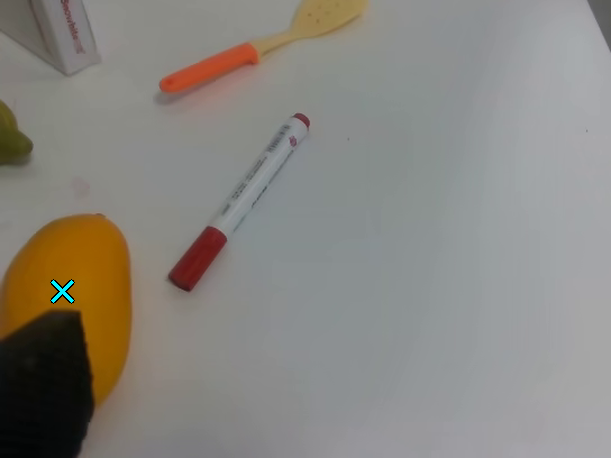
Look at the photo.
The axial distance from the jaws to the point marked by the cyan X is 19 centimeters.
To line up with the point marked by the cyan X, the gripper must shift left.
